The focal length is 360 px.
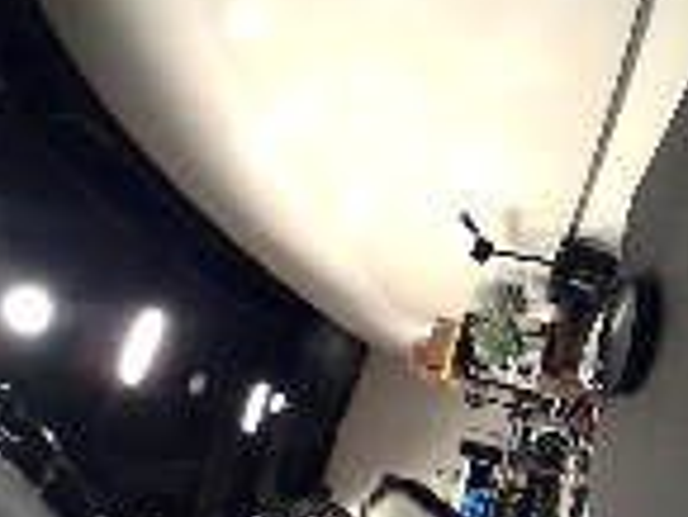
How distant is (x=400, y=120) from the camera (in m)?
1.091

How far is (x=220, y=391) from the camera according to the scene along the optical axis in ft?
14.017

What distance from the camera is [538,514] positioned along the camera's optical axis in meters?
3.831

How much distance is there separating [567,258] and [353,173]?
92.7cm

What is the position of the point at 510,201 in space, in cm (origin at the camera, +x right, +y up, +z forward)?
(57.4, 20.0, 118.6)

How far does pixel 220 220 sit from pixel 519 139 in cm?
281.6

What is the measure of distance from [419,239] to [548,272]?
2.149 feet

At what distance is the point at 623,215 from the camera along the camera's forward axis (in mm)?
945

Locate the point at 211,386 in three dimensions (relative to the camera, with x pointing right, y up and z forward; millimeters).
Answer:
(-1538, -1392, 4135)

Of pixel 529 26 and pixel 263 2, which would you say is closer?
pixel 529 26

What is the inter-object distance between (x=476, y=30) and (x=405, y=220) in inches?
41.61

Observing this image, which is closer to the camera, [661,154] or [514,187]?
[661,154]

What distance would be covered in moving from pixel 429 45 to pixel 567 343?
1.379 m

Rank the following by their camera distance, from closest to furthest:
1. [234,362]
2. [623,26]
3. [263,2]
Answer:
[623,26]
[263,2]
[234,362]

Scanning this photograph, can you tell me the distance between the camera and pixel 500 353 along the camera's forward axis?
5.040 ft

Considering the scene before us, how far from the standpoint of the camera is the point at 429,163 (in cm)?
121.4

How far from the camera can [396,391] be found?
741.0 cm

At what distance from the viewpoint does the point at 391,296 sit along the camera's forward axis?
297.2 centimetres

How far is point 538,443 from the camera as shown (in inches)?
169.58

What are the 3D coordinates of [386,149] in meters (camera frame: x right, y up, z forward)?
(0.135, 0.380, 1.259)

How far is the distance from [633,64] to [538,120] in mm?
299

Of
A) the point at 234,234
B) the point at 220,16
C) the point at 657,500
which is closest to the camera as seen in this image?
the point at 657,500

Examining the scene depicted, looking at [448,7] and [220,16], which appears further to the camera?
[220,16]
